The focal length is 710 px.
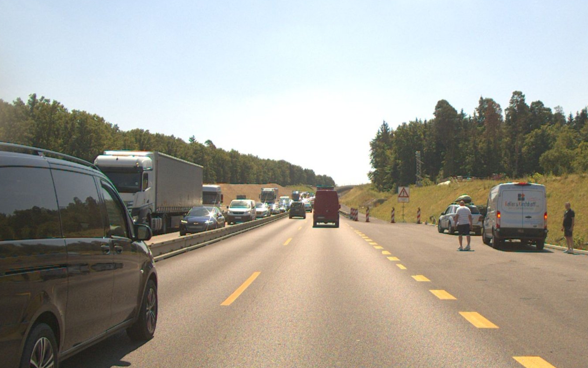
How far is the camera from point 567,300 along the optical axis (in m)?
11.9

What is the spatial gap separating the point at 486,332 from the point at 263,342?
288 cm

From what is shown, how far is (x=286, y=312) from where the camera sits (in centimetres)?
1050

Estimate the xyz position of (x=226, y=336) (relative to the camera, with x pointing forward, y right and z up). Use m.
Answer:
(8.61, -0.82, -1.75)

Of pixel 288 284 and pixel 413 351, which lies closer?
pixel 413 351

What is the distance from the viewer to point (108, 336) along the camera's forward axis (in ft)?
22.4

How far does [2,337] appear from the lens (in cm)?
460

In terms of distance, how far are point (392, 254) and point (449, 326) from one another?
14.2 m

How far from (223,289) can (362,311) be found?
12.5ft

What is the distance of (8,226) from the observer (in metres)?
4.67

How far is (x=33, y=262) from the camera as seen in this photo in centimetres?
495

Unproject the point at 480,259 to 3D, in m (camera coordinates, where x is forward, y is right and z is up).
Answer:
(21.10, 5.64, -2.18)

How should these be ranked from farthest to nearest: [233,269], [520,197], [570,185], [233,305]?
[570,185] → [520,197] → [233,269] → [233,305]

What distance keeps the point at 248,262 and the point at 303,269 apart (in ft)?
8.23

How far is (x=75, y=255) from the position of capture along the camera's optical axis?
5755 mm

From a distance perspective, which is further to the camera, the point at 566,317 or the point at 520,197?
the point at 520,197

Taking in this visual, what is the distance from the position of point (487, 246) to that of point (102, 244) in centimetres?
2386

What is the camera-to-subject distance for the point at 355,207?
75.5 m

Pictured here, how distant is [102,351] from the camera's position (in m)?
7.62

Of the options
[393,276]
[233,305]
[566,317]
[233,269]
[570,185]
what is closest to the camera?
[566,317]

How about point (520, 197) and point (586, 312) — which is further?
point (520, 197)

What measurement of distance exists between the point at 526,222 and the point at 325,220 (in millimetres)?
25429

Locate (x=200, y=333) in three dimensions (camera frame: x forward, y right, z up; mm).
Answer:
(8778, -1150, -1746)
